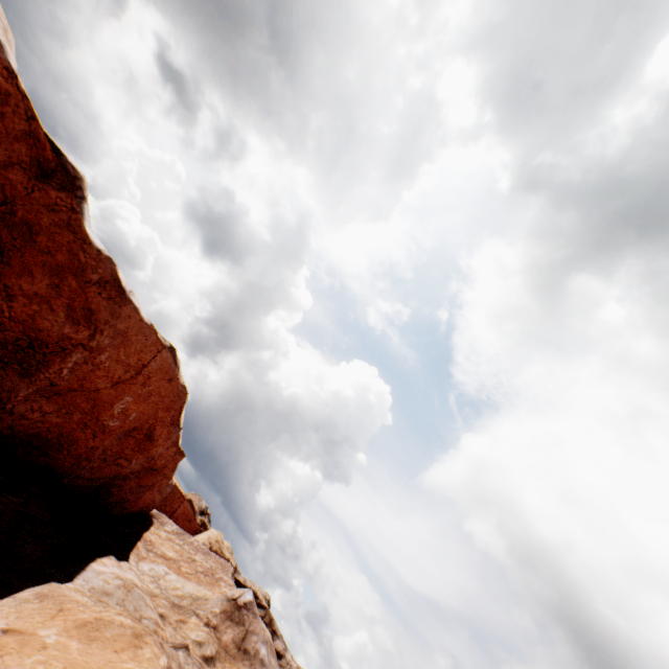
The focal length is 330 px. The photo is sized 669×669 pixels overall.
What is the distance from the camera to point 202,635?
17391 millimetres

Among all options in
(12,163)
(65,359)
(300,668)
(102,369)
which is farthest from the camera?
(300,668)

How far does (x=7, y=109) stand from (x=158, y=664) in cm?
1895

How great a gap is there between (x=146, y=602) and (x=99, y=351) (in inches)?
459

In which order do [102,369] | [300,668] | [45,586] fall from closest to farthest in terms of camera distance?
1. [45,586]
2. [102,369]
3. [300,668]

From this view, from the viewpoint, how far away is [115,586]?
14633mm

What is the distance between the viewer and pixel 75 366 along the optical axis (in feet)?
49.0

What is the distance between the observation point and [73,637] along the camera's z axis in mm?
9422

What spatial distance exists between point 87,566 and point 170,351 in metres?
10.0

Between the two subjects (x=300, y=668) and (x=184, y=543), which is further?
(x=300, y=668)

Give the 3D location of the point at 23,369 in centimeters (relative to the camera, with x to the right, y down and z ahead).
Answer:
(-1310, 148, 1409)

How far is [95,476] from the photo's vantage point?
21609mm

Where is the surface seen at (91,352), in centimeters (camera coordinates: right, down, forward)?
(-1091, 82, 1502)

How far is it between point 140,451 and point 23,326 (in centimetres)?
1173

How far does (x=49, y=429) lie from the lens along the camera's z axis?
1670cm

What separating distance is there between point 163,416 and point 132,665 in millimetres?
13285

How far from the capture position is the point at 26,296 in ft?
43.0

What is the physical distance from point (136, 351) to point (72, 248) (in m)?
5.39

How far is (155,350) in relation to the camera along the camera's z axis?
17312 millimetres

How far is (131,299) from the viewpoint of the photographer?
1492 centimetres

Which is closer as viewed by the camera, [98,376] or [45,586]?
[45,586]

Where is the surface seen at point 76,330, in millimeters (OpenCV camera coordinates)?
(-10899, -155, 14148)

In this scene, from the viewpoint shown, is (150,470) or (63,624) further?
(150,470)
